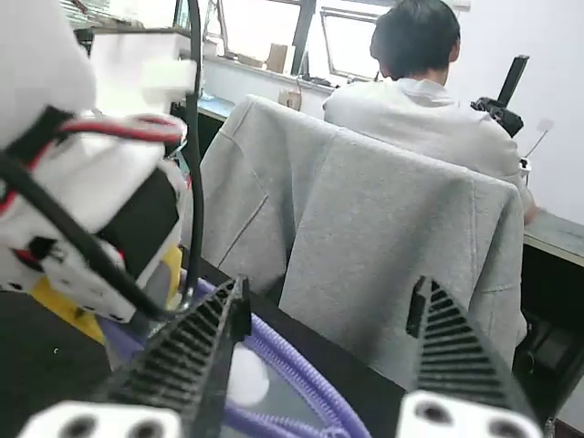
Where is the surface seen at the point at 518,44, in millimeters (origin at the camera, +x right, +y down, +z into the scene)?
(927, -681, 1658)

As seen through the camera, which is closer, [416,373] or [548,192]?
[416,373]

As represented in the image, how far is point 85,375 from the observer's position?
34.1 centimetres

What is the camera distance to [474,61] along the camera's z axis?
176.9 cm

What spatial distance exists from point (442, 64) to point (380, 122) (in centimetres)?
19.3

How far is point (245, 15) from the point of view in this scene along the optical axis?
2740 millimetres

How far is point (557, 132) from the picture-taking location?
1.587 meters

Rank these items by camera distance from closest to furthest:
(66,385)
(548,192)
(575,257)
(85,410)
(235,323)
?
1. (85,410)
2. (235,323)
3. (66,385)
4. (575,257)
5. (548,192)

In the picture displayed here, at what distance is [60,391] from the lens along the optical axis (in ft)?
1.056

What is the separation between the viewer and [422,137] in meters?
0.745

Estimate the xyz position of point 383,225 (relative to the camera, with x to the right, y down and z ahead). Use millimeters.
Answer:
(128, 15, 547)

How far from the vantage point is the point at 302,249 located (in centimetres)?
59.4

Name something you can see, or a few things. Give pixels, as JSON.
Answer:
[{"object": "white-capped stick", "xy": [246, 376]}]

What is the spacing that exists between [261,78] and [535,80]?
157.8 cm

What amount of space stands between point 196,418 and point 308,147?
0.535 meters

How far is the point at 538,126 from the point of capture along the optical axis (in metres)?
1.628

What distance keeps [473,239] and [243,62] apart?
2.540m

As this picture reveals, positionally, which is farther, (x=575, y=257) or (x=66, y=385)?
(x=575, y=257)
